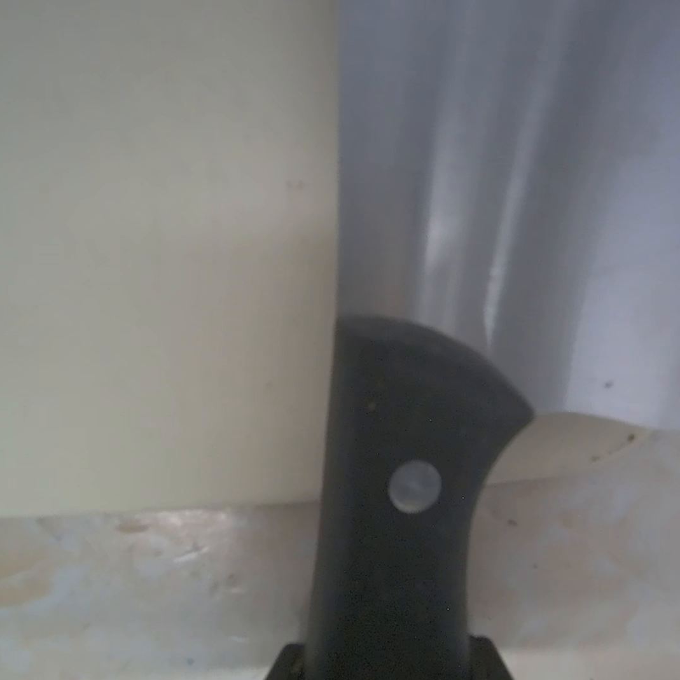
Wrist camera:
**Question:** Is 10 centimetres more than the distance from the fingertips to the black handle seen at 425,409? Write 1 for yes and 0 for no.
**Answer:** 1

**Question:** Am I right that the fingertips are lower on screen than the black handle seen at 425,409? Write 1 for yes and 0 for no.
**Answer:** 1

